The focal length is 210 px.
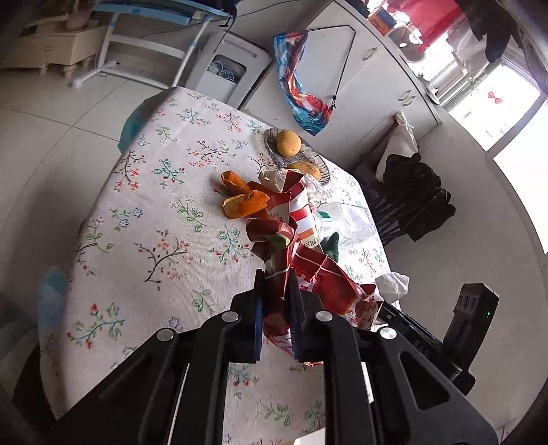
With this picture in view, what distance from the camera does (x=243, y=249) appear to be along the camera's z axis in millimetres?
225

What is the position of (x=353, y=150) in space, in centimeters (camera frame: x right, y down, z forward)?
(60.3, -53.2, 141.3)

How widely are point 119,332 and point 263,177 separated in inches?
9.02

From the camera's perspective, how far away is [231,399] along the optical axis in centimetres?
12.9

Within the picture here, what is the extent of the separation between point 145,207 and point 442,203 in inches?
47.31

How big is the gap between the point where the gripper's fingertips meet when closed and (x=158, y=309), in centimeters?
9.8

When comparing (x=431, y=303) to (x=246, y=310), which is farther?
(x=431, y=303)

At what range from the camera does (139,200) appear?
17.5 cm

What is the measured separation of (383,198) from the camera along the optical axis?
3.985 feet

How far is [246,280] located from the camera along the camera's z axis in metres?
0.207

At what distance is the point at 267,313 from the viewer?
3.91 inches

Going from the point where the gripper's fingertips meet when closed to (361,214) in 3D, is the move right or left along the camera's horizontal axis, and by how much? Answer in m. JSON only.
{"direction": "right", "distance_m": 0.145}

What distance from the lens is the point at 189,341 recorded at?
0.220 feet

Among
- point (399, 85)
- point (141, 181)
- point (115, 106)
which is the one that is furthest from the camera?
point (399, 85)

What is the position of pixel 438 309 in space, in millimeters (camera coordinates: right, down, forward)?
(1035, 542, 922)

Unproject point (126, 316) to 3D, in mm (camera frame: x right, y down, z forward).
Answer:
(-112, 72, 122)

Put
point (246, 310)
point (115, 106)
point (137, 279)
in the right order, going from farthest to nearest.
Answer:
point (115, 106) > point (137, 279) > point (246, 310)

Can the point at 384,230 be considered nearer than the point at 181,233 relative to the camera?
No

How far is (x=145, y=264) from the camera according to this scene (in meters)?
0.153

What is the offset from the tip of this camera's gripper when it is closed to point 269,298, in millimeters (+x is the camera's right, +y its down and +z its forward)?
(-1, 3, -30)

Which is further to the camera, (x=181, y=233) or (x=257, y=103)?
(x=257, y=103)

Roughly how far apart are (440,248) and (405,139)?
2.498 ft

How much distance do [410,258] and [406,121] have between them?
3.141 ft

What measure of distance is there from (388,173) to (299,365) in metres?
1.232

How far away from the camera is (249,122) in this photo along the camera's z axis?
367 mm

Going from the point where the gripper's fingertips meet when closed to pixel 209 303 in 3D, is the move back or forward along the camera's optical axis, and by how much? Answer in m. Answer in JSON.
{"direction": "forward", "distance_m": 0.041}

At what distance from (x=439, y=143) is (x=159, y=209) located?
1762mm
